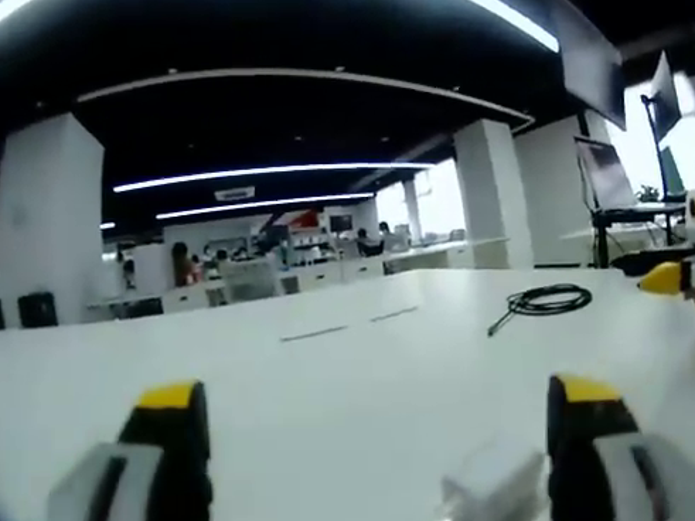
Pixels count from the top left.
Seen from the camera, the tabletop at x=340, y=388 lies at a depth of 0.3 m.
In this image, the spot at pixel x=183, y=234 is behind the spot at pixel x=324, y=472 by roughly 5.3 m.
The estimated depth of the charger adapter at x=489, y=487 from the camera is 0.1 m.
The distance from the camera to the spot at pixel x=153, y=239 is 5.1 m.
From the viewpoint of this photo, the spot at pixel x=602, y=139 is 3.0 m away.
The spot at pixel x=394, y=85 is at a depth of 3.0 m.
Measured from the camera, the spot at pixel x=466, y=130 is 4.3 m away.
The spot at pixel x=183, y=234 and the tabletop at x=340, y=388 are 6.2 m apart.
